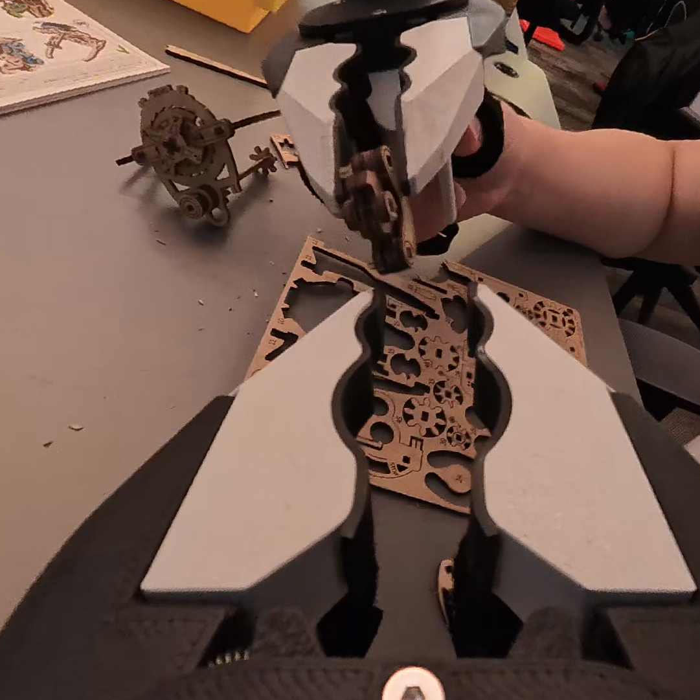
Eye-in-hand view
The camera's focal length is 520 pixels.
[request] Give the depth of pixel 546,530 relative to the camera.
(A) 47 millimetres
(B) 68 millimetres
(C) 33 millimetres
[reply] (B) 68 millimetres
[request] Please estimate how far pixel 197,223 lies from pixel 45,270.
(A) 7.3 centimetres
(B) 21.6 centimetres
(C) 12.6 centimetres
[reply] (A) 7.3 centimetres
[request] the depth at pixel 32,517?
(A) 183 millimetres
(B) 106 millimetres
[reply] (A) 183 millimetres
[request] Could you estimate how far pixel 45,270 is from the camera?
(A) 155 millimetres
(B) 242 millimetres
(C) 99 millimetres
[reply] (B) 242 millimetres
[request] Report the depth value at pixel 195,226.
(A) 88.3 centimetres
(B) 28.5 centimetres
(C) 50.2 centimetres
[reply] (B) 28.5 centimetres
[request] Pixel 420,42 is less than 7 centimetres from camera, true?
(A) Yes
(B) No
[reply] (B) No
